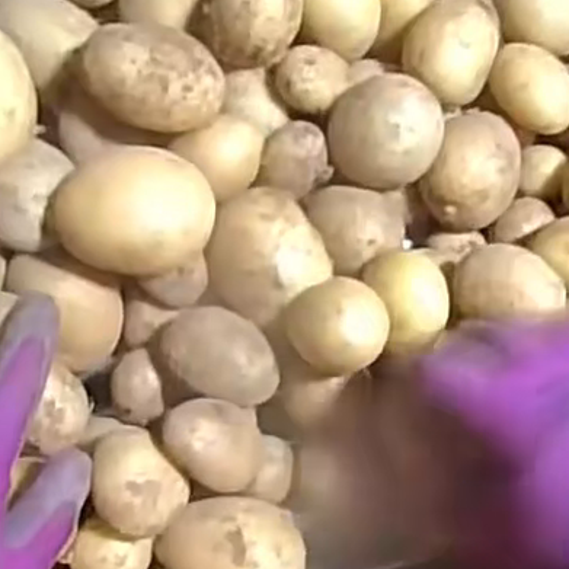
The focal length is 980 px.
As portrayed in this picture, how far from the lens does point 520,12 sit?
47.3cm

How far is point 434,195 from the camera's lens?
45.8cm

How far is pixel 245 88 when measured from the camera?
46.1 centimetres

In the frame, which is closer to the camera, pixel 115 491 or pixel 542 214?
pixel 115 491

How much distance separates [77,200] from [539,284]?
197 millimetres

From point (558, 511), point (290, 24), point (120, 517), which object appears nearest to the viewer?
point (558, 511)

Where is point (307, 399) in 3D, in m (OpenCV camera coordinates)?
(0.011, 0.051, 0.432)

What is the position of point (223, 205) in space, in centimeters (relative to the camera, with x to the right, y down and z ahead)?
(-2.7, -3.5, 44.4)

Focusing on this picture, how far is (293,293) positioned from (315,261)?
0.020 metres

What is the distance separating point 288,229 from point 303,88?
6.7cm

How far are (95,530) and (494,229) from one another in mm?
234

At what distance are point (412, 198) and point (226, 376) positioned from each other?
134mm

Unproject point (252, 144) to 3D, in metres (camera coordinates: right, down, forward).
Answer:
(-0.014, -0.062, 0.444)

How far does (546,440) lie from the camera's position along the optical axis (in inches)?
12.81

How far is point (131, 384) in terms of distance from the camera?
44.0 centimetres

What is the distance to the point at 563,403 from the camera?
327mm

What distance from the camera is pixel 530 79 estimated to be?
46.3 cm

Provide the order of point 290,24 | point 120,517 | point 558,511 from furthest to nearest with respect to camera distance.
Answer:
point 290,24
point 120,517
point 558,511

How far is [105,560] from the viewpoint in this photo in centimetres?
41.6

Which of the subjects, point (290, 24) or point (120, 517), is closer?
point (120, 517)

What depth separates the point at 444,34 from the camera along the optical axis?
0.450m

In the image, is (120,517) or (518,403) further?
(120,517)
